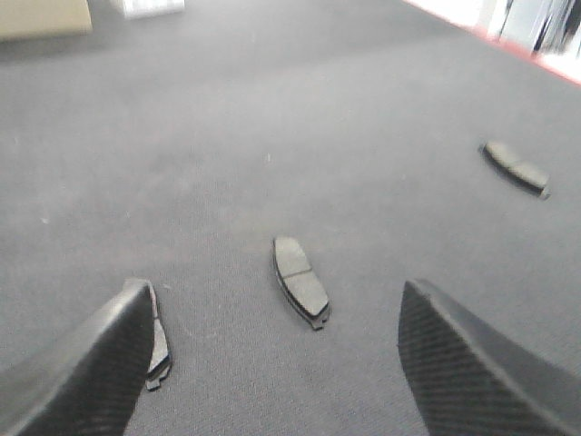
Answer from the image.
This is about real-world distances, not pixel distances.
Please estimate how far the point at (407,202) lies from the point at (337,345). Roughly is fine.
22 centimetres
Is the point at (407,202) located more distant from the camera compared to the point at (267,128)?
no
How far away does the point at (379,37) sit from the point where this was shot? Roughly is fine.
94 centimetres
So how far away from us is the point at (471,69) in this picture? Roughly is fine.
84 centimetres
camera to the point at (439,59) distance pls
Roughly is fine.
87 centimetres
